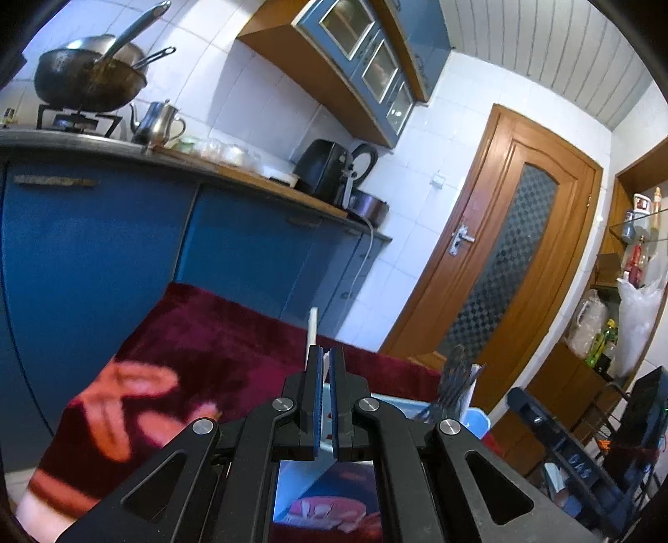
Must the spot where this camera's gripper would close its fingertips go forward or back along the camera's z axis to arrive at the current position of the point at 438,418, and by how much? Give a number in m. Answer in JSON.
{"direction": "forward", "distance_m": 0.041}

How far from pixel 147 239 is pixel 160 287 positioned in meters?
0.116

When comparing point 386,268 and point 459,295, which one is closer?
point 459,295

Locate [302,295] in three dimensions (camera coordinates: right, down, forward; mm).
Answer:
(-101, 40, 1009)

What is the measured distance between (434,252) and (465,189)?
16.76 inches

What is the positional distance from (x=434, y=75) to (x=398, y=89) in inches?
15.60

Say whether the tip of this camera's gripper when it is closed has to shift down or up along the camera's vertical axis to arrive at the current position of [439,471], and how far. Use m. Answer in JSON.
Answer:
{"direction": "down", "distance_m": 0.018}

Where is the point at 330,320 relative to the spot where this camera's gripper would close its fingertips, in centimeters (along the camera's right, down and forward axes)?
(1.0, 15.9, 130.5)

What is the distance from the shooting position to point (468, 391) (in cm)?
16.5

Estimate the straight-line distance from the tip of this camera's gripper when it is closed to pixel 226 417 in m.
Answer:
0.161

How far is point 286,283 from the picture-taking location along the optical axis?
0.860 m

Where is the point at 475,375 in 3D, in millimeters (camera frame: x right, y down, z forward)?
(113, 69, 167)

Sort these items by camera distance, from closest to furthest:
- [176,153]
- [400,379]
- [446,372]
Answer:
1. [446,372]
2. [400,379]
3. [176,153]

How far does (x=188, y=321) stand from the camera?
31.7 cm

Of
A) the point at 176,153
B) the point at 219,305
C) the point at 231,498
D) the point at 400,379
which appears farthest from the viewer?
the point at 176,153

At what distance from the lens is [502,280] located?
121.8 cm

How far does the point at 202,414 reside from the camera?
20.3 centimetres

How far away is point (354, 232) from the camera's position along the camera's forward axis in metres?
1.095

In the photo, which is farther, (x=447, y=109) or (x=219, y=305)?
(x=447, y=109)

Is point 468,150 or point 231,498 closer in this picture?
point 231,498

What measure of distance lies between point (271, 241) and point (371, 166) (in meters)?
1.092

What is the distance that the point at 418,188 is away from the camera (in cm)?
140.7

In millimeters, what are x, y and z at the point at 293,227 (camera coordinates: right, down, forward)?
(-101, -169, 730)

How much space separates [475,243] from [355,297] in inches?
31.46

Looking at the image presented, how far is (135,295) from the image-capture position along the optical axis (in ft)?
1.310

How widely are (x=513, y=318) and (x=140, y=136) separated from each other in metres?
1.874

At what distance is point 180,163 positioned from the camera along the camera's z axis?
34.6cm
